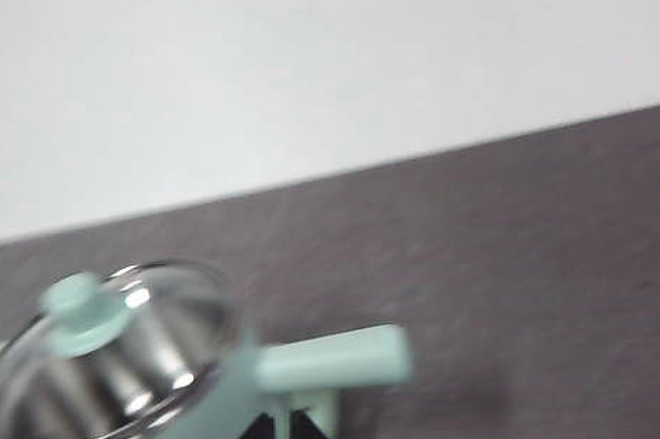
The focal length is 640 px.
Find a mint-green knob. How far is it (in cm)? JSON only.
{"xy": [88, 317], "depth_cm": 33.9}
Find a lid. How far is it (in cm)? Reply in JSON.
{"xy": [123, 353], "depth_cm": 33.9}
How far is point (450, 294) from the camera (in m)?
0.531
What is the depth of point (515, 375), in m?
0.438
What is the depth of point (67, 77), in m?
0.816
